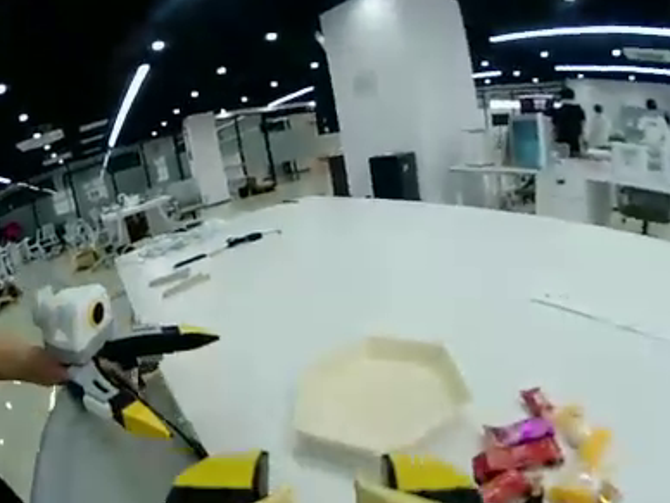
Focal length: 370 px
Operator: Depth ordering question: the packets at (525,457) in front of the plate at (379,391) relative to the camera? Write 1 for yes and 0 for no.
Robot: 1
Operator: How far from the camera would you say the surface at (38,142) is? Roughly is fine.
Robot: roughly 4.2 metres
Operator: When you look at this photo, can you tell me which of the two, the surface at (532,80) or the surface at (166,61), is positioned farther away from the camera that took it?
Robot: the surface at (532,80)
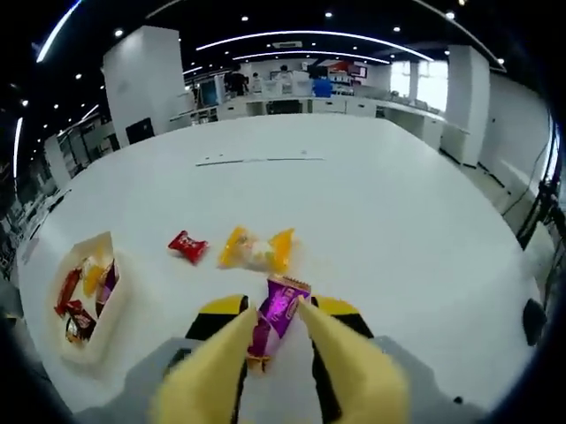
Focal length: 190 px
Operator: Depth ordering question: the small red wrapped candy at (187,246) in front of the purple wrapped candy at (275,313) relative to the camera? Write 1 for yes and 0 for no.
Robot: 0
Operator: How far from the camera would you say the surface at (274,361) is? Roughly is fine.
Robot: roughly 0.1 metres
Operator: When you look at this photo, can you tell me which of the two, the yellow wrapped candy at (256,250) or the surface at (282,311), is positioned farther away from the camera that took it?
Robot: the yellow wrapped candy at (256,250)
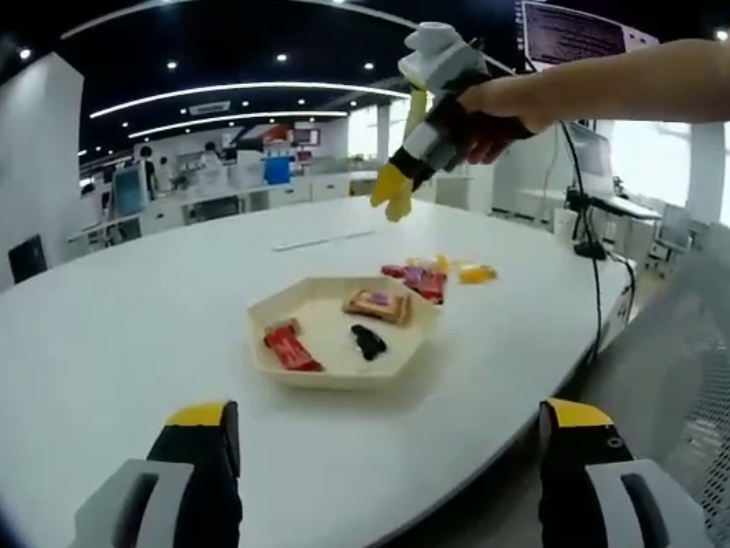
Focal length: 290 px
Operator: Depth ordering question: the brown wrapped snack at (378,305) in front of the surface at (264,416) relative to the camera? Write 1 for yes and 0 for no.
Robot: 0
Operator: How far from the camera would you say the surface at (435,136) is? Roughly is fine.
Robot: roughly 0.2 metres
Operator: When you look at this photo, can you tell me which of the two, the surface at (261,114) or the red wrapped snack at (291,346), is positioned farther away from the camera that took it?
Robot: the surface at (261,114)
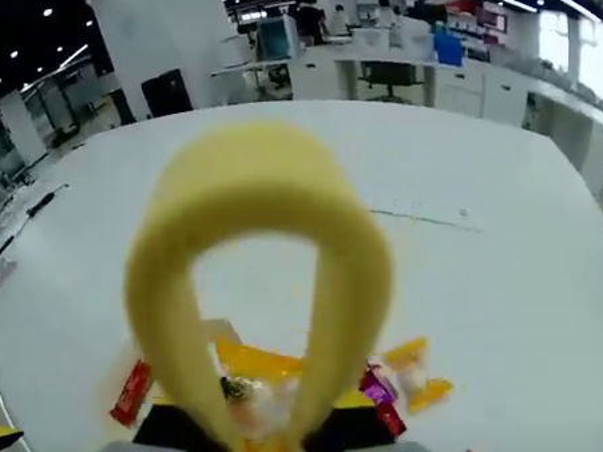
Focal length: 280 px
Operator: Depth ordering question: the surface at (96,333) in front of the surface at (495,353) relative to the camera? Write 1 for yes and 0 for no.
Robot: 0
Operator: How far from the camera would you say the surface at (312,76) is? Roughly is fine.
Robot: roughly 2.0 metres
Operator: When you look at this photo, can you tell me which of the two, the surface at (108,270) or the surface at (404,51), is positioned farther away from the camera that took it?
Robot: the surface at (404,51)
